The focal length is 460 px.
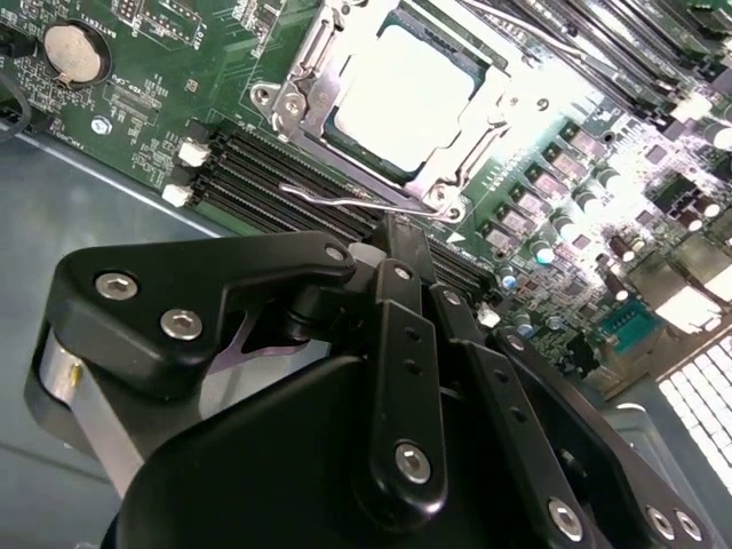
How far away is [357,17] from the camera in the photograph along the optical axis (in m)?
0.157

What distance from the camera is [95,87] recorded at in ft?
0.589

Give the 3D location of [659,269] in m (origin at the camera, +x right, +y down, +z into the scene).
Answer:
(0.134, -0.001, 0.205)

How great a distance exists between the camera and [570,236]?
0.652 ft

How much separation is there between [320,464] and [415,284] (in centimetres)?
6.3

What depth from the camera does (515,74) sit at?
0.556 ft

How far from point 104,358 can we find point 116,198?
144 mm

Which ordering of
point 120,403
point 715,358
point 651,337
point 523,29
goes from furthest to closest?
1. point 651,337
2. point 715,358
3. point 523,29
4. point 120,403

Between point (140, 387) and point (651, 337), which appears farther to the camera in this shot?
point (651, 337)

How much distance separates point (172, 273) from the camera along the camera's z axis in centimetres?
8.3

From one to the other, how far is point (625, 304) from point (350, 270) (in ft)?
0.580

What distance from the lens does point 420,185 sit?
190 millimetres

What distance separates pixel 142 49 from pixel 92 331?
0.145 m

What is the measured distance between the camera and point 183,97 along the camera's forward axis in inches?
7.11

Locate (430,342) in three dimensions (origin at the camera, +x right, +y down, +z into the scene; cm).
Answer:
(1.4, 1.5, 9.6)

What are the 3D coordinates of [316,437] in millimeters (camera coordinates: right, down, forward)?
(-8, 26, 71)

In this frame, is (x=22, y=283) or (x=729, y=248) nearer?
(x=729, y=248)

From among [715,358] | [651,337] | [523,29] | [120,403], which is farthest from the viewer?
[651,337]

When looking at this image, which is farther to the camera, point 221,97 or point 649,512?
point 221,97

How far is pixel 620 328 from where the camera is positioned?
22.8 cm

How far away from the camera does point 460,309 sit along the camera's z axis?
125mm

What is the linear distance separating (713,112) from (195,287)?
20.3 centimetres

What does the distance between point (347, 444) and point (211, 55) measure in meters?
0.158
